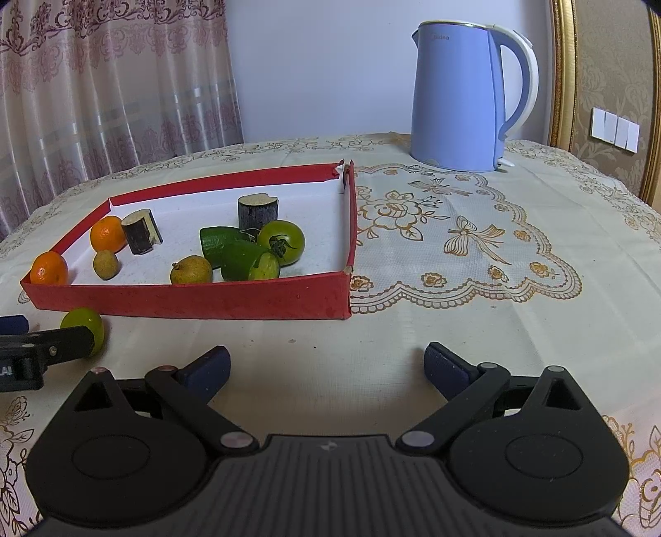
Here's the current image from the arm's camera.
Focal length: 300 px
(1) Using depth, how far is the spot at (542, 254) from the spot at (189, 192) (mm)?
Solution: 371 mm
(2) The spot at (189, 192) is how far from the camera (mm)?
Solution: 327 mm
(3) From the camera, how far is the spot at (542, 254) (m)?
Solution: 0.222 m
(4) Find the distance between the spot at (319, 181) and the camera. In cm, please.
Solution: 31.7 cm
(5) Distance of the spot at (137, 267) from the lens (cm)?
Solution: 24.5 cm
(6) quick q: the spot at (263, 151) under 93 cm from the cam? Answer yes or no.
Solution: yes
